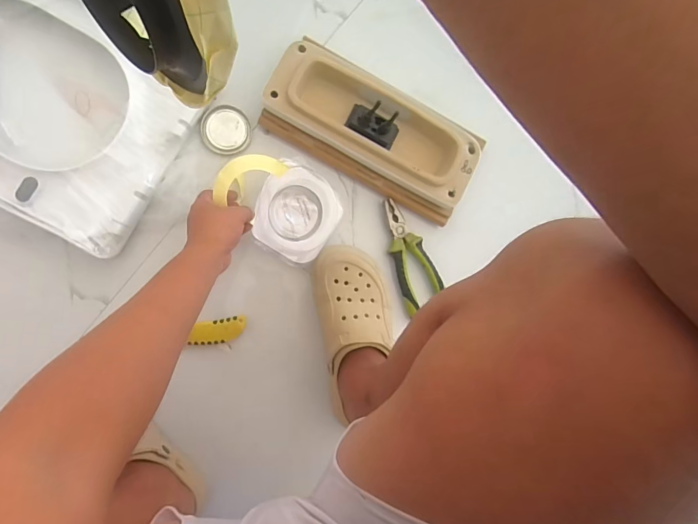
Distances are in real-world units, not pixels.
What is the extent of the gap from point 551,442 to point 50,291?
640 millimetres

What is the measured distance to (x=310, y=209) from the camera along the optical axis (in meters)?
0.614

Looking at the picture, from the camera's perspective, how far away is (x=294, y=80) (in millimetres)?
573

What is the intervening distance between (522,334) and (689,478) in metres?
0.081

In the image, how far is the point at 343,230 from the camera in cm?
64.8

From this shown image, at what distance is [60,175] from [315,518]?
1.744ft

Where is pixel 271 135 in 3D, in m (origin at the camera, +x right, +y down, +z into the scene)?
(-0.126, -0.201, 0.618)

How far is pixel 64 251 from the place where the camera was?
0.532m

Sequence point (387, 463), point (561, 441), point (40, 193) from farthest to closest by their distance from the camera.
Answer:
point (40, 193), point (387, 463), point (561, 441)

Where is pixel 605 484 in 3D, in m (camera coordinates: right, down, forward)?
(0.112, 0.098, 0.188)

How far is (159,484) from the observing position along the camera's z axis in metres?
0.488

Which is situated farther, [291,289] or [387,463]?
[291,289]

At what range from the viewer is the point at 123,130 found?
526 millimetres

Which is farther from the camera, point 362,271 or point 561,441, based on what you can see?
point 362,271

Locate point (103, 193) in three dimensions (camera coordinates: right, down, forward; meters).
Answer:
(-0.346, -0.097, 0.520)

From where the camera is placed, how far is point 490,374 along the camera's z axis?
0.215 m

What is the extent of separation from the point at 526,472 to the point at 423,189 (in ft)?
1.589

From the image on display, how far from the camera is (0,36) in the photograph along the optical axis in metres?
0.500

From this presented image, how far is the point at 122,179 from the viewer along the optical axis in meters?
0.528

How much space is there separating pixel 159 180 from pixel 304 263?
252 mm

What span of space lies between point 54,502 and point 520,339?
0.866 ft

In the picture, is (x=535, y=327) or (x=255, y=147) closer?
(x=535, y=327)

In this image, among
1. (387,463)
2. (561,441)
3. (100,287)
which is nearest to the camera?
(561,441)
